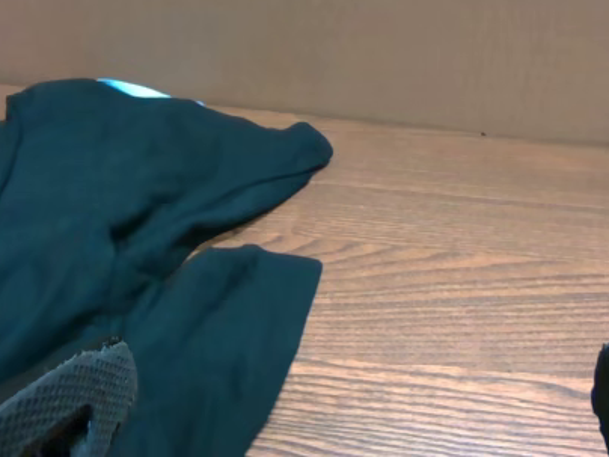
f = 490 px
Tell me how much farther the gripper must advance to line up with the dark fabric located at x=47, y=231.
19.0cm ahead.

distance left right from fingers to the dark fabric located at x=47, y=231?
From here, 19.9cm left.

